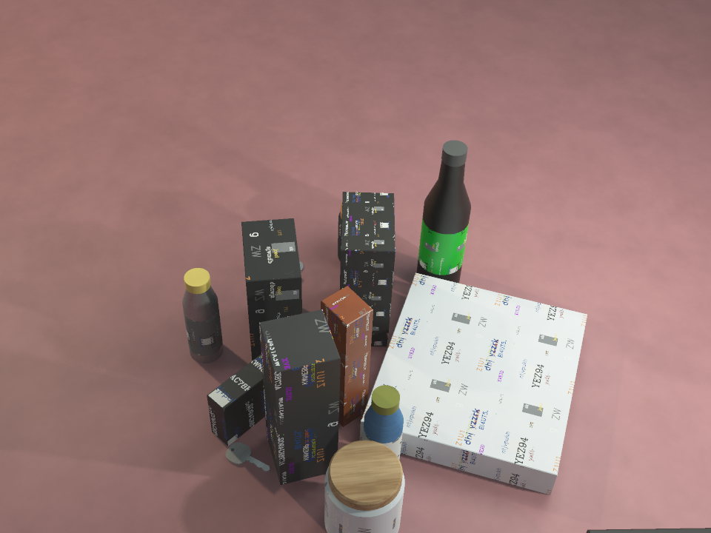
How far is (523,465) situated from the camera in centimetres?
106.4

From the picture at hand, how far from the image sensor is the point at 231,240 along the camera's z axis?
1358 mm

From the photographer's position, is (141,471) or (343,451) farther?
(141,471)

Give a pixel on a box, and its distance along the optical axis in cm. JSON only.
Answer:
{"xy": [369, 255], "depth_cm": 110.9}

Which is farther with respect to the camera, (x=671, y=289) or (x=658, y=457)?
(x=671, y=289)

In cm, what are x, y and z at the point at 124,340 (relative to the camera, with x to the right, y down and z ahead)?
(-29.6, 9.5, 122.6)

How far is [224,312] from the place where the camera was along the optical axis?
1.263 m

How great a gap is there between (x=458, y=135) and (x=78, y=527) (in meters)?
0.842

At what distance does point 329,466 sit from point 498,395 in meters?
0.249

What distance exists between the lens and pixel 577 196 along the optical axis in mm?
1443

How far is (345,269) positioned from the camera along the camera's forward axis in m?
1.127

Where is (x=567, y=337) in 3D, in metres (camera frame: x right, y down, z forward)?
(0.265, 0.088, 1.195)

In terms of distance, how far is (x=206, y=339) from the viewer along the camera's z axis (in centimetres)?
117.1

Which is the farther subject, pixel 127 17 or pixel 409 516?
pixel 127 17

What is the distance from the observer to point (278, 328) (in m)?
0.975

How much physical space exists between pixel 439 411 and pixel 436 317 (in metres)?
0.145

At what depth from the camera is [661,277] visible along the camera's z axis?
1.331 metres

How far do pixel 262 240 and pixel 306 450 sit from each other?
0.830ft
